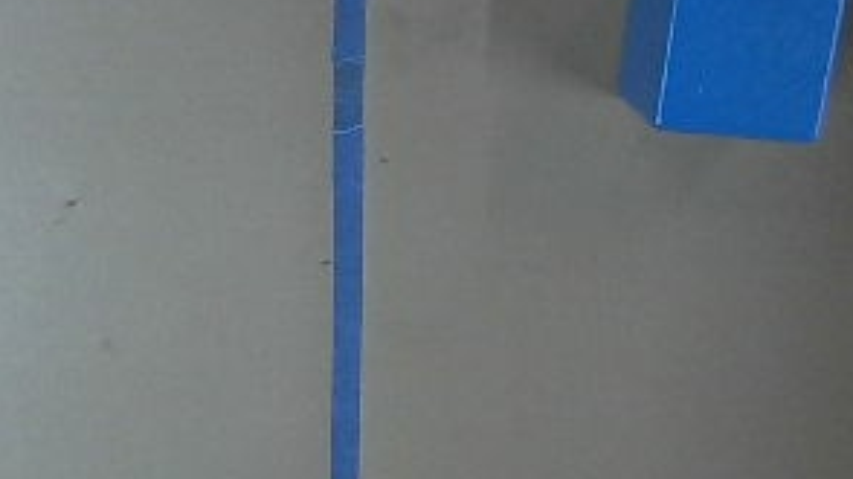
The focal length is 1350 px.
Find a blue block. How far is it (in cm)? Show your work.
Position in the image: (732, 33)
Opposite edges: (629, 31), (833, 61)
Size in the image = √((833 - 629)² + (61 - 31)²) = 206 px
Actual size ≈ 6.1 cm
Distance = focal length × actual size / size in the image = 1350 × 6.1 / 206 = 40.0 cm
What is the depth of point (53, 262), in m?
0.46
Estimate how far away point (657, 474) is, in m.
0.48
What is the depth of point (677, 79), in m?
0.39
